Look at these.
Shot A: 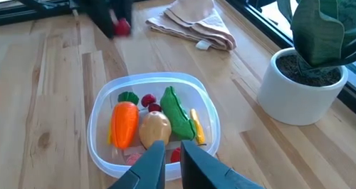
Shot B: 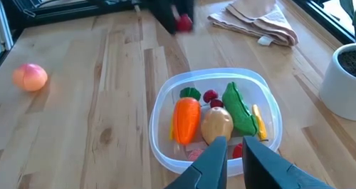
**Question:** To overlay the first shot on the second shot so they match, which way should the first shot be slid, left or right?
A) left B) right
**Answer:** B) right

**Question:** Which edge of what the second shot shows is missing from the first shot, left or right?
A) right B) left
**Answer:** B) left

